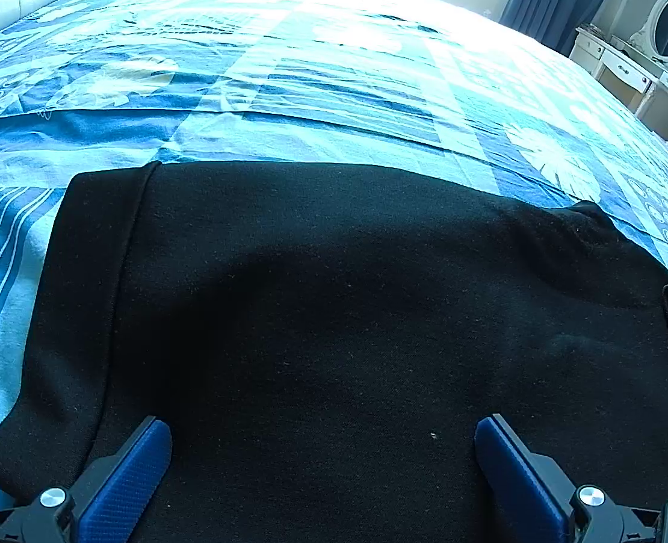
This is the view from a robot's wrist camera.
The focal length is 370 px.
In terms of depth, which comes first from the camera: the spot at (112, 453) or the spot at (185, 12)?

the spot at (112, 453)

What's the camera depth reading for the spot at (265, 430), in mm?

96 millimetres

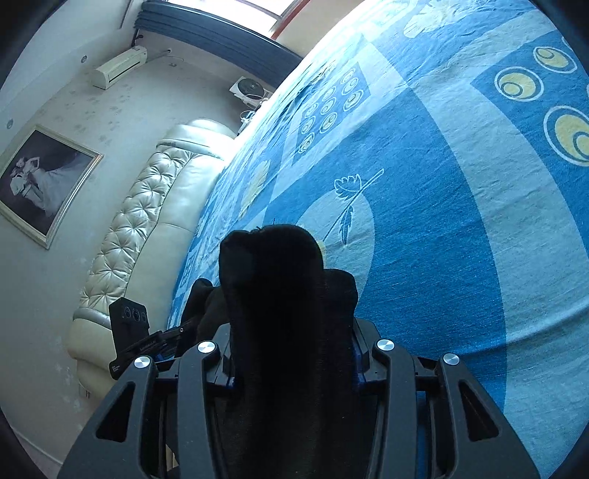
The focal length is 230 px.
In terms of depth, which comes first from the camera: the spot at (138, 96) or the spot at (154, 344)?

the spot at (154, 344)

What's the camera depth reading for the spot at (265, 297), in mm?

72 millimetres

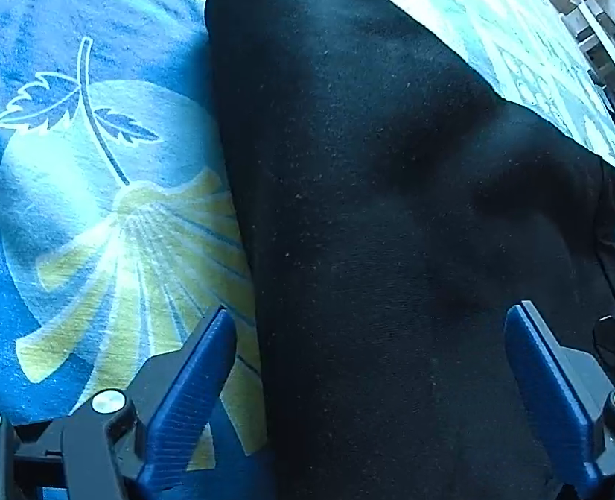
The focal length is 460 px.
In terms of depth, which comes first from the camera: the spot at (586, 46) or the spot at (272, 499)?

the spot at (272, 499)

What's the camera depth reading for the spot at (140, 111), in mm?

156 millimetres

